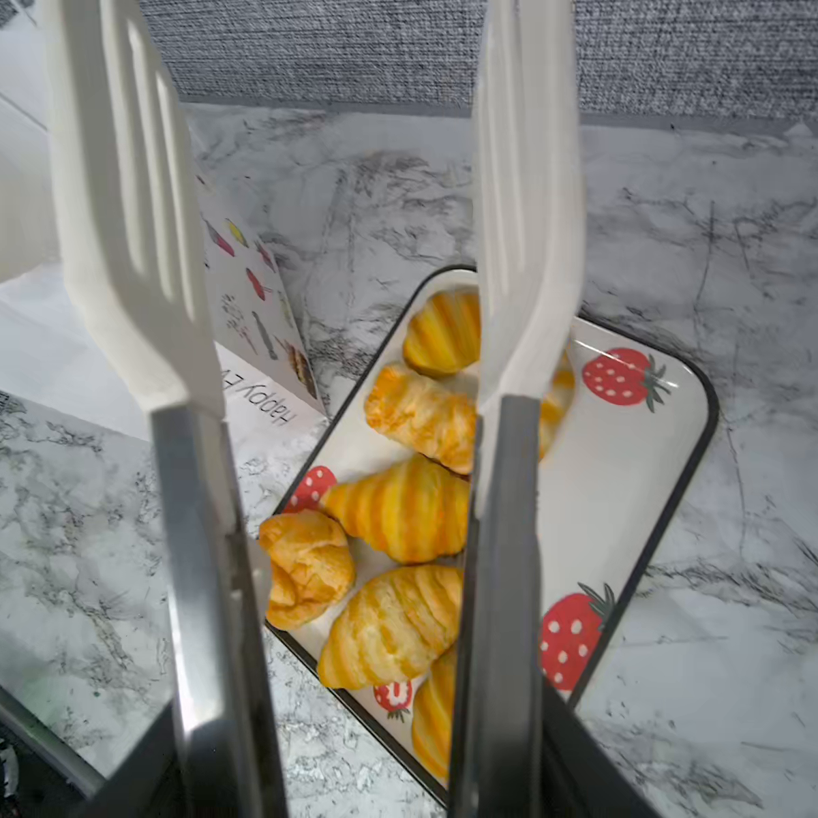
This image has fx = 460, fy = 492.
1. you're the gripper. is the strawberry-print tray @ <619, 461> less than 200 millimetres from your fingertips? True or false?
false
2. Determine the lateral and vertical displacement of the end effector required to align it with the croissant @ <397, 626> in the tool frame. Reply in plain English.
The sideways and vertical offset from the gripper's axis to the croissant @ <397, 626> is 10 millimetres to the right and 187 millimetres down.
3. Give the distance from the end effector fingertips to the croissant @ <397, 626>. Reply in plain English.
From the fingertips, the distance to the croissant @ <397, 626> comes to 244 millimetres.
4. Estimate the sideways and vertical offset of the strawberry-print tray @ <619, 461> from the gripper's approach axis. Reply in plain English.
To line the gripper up with the strawberry-print tray @ <619, 461> in its own frame, it should move 189 millimetres to the right and 118 millimetres down.
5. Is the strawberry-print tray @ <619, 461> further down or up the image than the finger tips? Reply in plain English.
In the image, the strawberry-print tray @ <619, 461> appears further up.
